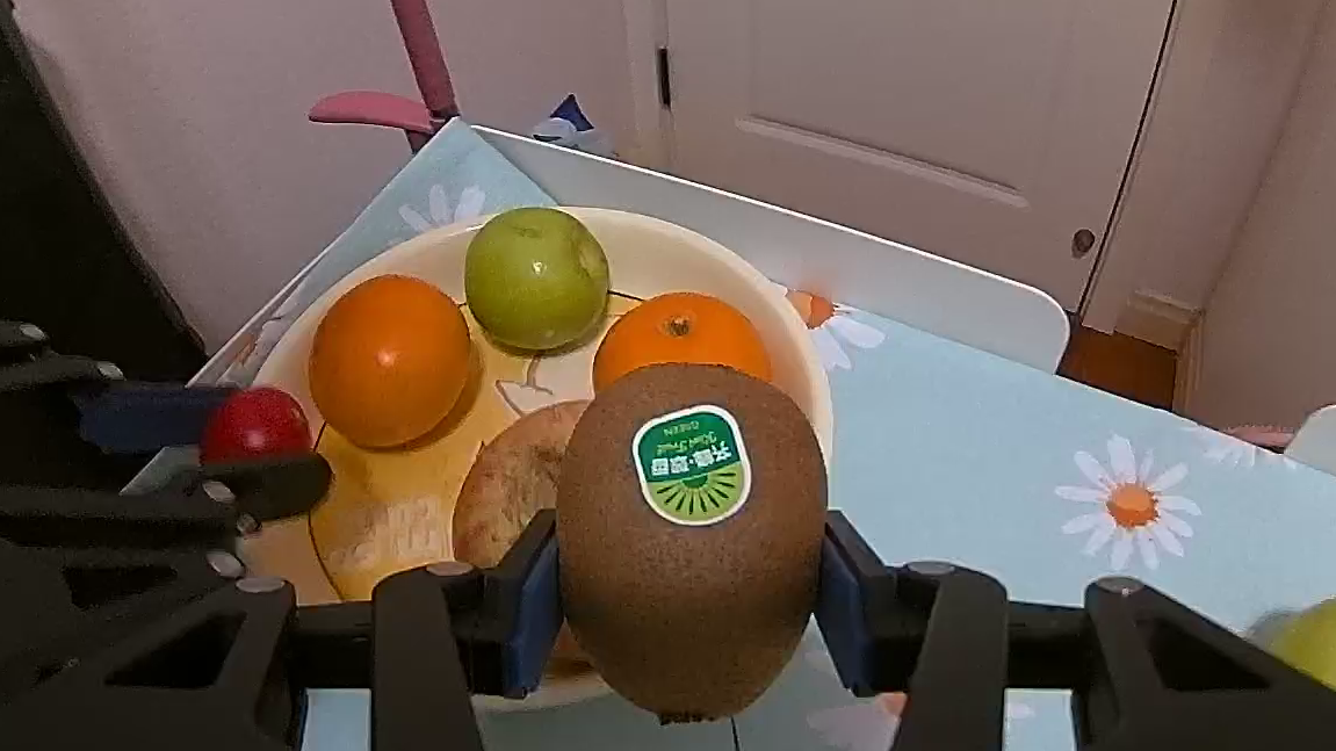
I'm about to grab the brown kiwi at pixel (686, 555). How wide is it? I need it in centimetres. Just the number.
3.9

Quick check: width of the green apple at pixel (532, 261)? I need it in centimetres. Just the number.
5.1

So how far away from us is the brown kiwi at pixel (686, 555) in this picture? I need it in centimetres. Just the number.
11.9

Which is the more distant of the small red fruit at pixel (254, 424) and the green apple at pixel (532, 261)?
green apple

